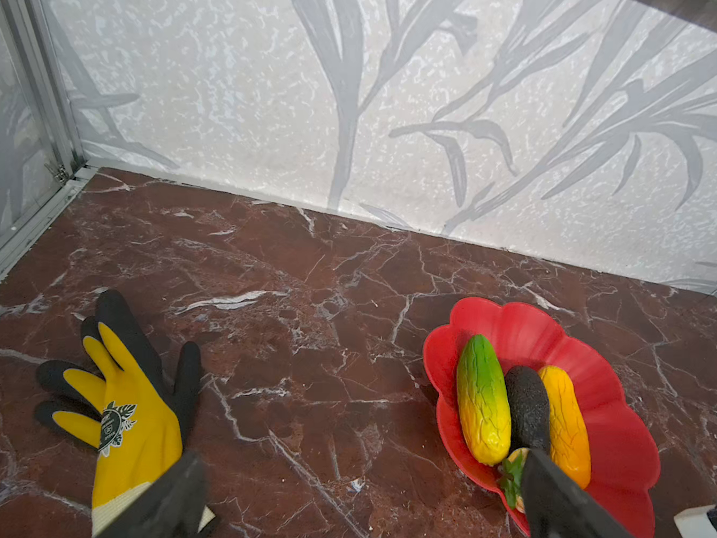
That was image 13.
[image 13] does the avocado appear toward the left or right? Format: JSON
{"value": "right"}
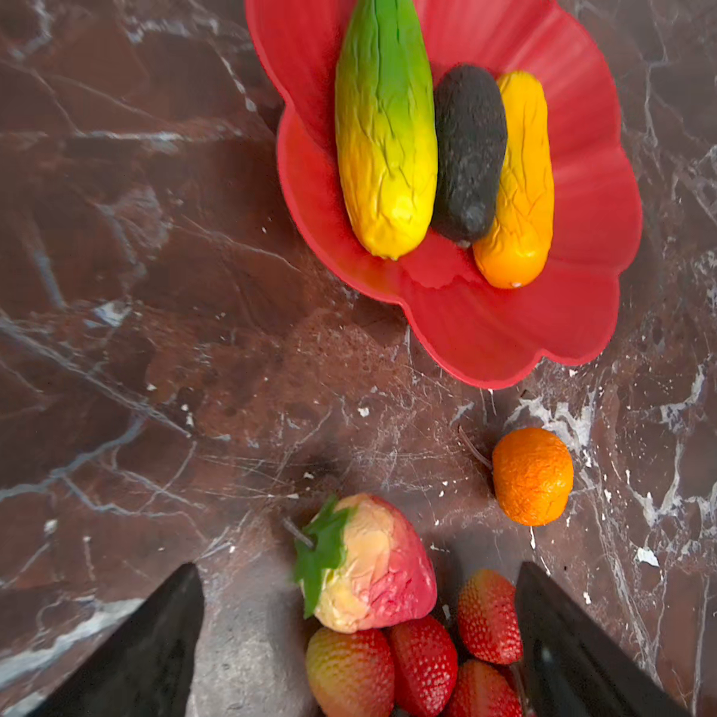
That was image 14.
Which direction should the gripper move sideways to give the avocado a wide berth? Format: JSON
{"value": "left"}
